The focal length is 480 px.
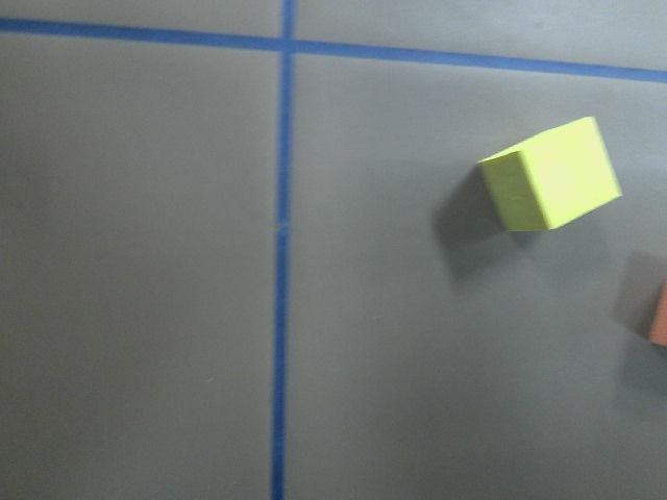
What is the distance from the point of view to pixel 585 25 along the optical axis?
1.314 ft

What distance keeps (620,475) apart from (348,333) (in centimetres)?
27.8

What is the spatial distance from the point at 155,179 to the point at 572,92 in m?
0.339

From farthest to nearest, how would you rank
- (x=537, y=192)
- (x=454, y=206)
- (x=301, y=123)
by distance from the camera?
(x=454, y=206) > (x=301, y=123) > (x=537, y=192)

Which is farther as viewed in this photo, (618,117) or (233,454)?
(618,117)

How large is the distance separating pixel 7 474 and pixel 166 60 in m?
0.312

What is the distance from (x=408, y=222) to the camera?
38.0cm

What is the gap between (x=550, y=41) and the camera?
396 millimetres

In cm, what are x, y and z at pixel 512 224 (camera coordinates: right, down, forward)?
(14.1, -2.2, 38.3)

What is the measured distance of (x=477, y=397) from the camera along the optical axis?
15.60 inches

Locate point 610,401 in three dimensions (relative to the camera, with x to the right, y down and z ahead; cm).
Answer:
(23.9, 12.9, 41.8)

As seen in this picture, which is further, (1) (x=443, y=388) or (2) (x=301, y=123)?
(1) (x=443, y=388)

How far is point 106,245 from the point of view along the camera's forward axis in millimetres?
342

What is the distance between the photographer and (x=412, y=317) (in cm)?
38.4

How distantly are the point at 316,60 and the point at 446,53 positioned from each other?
0.341 ft

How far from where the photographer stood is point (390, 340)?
0.381 meters

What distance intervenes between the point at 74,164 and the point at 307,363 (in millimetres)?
220

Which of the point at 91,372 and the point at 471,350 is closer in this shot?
the point at 91,372

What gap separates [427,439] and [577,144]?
0.250m

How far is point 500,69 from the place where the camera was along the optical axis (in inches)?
15.32

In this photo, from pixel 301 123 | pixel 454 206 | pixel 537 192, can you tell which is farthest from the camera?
pixel 454 206

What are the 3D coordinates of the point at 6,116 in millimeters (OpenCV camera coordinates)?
(-222, -93, 328)

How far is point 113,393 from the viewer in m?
0.347
